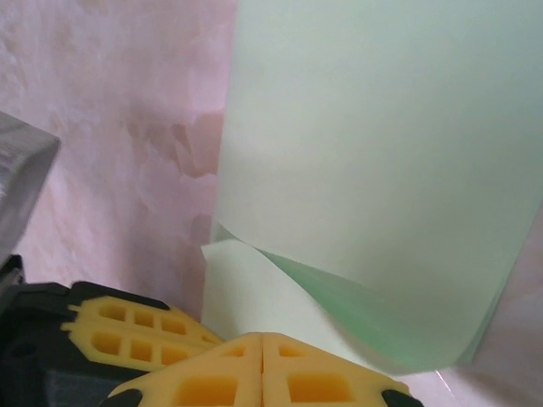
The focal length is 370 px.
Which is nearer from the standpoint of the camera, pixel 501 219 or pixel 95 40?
pixel 501 219

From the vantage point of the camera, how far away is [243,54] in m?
0.124

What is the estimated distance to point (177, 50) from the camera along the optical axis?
0.476ft

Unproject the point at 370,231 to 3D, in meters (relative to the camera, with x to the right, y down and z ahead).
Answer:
(0.027, 0.008, 0.103)

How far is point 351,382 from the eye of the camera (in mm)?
66

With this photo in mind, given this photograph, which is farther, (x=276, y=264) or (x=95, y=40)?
(x=95, y=40)

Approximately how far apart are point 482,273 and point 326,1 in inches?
3.22

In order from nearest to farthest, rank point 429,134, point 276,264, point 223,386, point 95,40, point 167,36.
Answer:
point 223,386 < point 429,134 < point 276,264 < point 167,36 < point 95,40

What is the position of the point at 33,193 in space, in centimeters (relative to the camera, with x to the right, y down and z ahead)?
(-7.2, -0.3, 10.8)

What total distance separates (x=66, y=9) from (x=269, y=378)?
223 millimetres

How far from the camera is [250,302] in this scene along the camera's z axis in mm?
137

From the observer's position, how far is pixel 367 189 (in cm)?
10.2

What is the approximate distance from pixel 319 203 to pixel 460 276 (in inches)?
1.67

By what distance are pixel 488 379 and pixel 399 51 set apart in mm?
83

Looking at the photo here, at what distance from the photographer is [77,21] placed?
194mm

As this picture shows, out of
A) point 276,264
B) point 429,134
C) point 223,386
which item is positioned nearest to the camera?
point 223,386

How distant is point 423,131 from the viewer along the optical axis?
0.091 m

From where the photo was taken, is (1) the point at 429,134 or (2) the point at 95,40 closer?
(1) the point at 429,134

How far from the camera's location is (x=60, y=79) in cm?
21.6

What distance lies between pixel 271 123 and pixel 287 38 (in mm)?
26

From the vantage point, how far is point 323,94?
10.7 cm

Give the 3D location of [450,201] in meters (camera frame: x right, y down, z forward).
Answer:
(0.043, 0.000, 0.089)

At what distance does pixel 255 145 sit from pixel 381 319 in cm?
6.8
